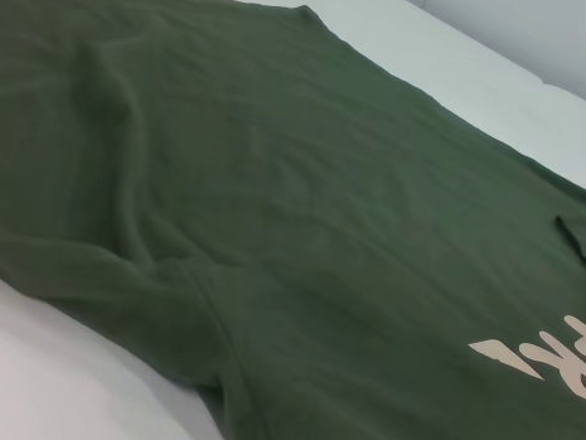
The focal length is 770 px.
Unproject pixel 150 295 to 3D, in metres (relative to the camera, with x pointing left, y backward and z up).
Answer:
(0.052, -0.285, -0.028)

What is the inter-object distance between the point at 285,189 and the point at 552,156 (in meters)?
0.343

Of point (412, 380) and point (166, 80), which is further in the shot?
point (166, 80)

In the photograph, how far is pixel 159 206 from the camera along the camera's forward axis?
15.07 inches

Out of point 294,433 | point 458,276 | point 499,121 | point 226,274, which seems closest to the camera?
point 294,433

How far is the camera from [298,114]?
1.820 ft

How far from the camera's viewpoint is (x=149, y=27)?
59.2cm

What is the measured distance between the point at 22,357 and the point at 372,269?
0.608ft

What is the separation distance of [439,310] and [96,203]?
175 mm

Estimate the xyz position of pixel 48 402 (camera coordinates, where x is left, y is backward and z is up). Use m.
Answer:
(0.080, -0.259, -0.060)

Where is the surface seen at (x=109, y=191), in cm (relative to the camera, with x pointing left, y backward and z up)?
(8.8, -37.3, 1.4)

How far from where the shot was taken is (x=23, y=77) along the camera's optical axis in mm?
456

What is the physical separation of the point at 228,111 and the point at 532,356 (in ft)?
0.835

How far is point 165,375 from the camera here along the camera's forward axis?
28.8 cm

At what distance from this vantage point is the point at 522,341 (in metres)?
0.387

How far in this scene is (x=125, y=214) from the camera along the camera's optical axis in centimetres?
34.7

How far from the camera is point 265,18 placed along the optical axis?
28.58 inches

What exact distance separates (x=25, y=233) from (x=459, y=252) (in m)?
0.243

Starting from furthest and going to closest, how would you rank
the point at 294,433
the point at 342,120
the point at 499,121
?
the point at 499,121
the point at 342,120
the point at 294,433

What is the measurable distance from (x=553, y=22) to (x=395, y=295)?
0.721 metres

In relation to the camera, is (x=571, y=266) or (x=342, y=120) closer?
(x=571, y=266)

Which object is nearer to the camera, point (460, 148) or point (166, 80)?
point (166, 80)

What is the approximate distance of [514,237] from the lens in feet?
1.622
